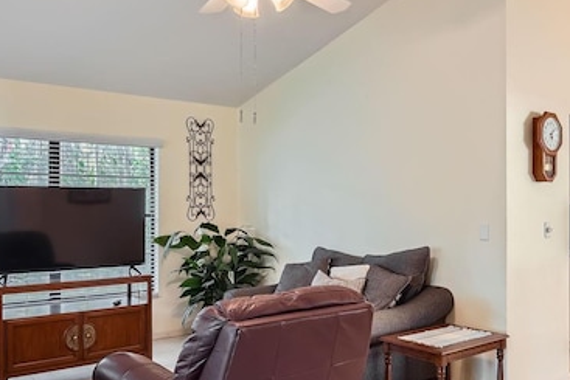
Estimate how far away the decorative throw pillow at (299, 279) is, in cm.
519.9
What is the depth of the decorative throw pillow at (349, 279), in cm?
465.2
